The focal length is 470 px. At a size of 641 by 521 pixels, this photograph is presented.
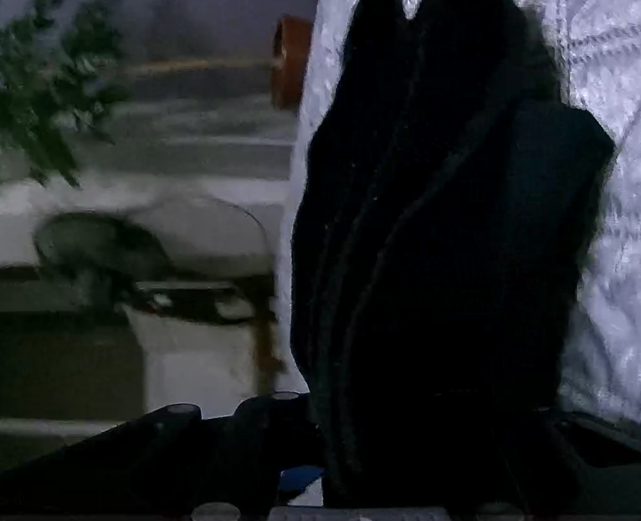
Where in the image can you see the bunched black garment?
[426,218]

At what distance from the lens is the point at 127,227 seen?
1313mm

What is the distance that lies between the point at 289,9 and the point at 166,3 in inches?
14.52

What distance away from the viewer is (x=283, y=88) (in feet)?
3.58

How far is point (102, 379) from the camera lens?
255.5cm

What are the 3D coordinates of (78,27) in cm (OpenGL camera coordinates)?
(-59.2, 55.7, -96.4)

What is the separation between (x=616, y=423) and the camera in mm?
100

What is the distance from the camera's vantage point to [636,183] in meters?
0.09

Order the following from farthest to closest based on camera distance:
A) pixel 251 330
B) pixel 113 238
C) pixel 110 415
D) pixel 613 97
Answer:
pixel 110 415
pixel 251 330
pixel 113 238
pixel 613 97

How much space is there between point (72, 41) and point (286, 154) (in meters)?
0.68

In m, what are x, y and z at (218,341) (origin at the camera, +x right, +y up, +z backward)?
(-0.521, -0.412, -2.417)

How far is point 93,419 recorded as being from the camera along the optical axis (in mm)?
2454

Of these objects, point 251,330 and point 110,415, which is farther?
point 110,415

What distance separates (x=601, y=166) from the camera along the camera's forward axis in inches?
3.94

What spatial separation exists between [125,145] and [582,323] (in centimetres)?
140.2

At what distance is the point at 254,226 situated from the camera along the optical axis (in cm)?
149.3

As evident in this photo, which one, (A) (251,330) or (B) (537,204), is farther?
(A) (251,330)

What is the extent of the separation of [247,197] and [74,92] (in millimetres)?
587
